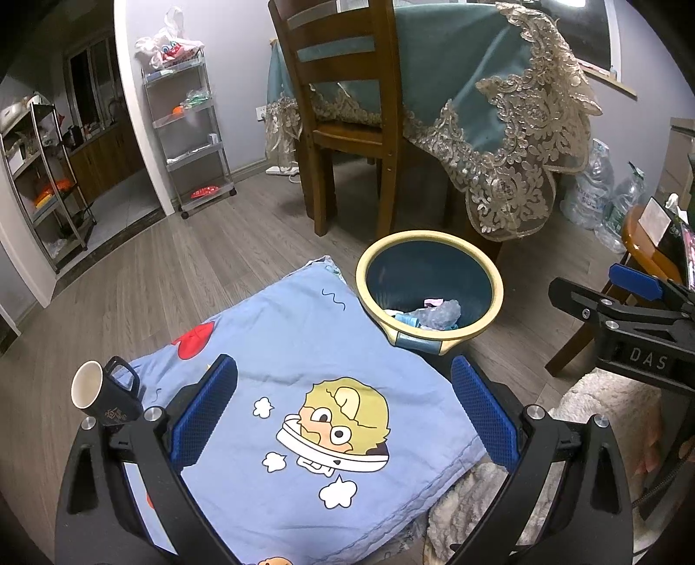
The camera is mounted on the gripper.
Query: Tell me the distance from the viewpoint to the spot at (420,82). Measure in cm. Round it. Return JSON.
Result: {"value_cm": 41}
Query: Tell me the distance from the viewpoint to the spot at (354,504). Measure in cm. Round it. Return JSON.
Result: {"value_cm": 23}
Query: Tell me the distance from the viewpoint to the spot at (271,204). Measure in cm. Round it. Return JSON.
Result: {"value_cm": 123}
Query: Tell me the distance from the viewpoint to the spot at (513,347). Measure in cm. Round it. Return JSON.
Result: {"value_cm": 61}
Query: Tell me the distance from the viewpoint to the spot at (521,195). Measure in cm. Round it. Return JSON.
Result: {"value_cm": 39}
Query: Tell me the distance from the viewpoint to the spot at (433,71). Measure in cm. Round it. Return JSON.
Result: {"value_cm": 37}
